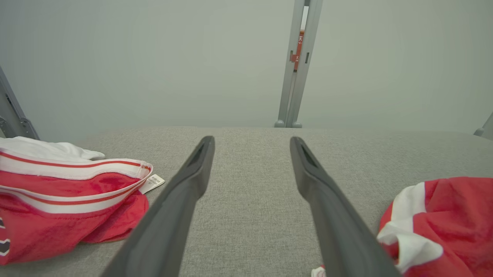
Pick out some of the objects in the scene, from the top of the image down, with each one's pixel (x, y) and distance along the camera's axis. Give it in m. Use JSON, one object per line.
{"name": "metal frame post", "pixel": [314, 10], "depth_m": 0.555}
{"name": "metal frame post", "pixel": [295, 20], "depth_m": 0.574}

